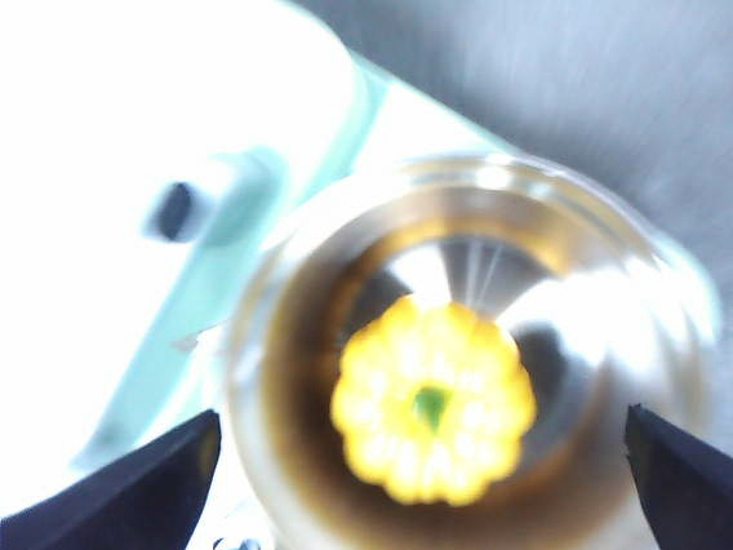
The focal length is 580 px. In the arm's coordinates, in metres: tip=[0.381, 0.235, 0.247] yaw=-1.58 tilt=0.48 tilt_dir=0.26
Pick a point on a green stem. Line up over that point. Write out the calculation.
Green stem: pixel (432, 402)
Spot straight below the gripper: (458, 388)
Gap right in the picture ≈ -0.009 m
Gap up in the picture ≈ -0.006 m
Picture right, in the arm's axes = (cos(yaw), sin(yaw)) = (cos(-1.58), sin(-1.58)) = (-0.009, -1.000)
Picture up, in the arm's axes = (-sin(yaw), cos(yaw)) = (1.000, -0.009)
Move = gap right · picture right + gap up · picture up = -0.009 · (-0.009, -1.000) + (-0.006) · (1.000, -0.009) = (-0.006, 0.009) m
New position = tip + move = (0.381, 0.235) + (-0.006, 0.009) = (0.375, 0.244) m
Distance to move = √((-0.006)² + 0.009²) = 0.011 m
Lined up already (within 0.02 m)? 0.011 < 0.02, so yes
